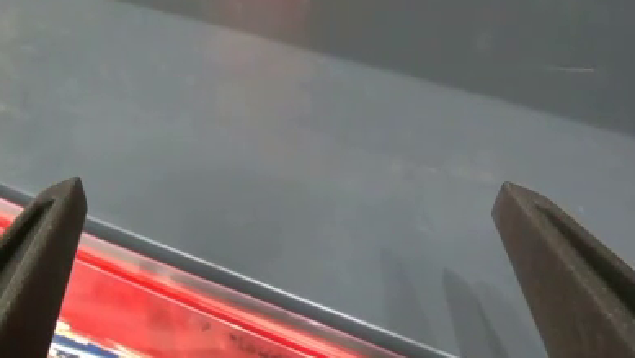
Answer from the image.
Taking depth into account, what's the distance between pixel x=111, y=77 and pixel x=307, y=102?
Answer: 8.6 cm
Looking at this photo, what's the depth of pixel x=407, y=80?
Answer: 24.2 cm
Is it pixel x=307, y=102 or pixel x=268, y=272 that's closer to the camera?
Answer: Pixel x=268, y=272
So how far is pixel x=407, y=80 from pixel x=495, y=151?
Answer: 5.0 cm
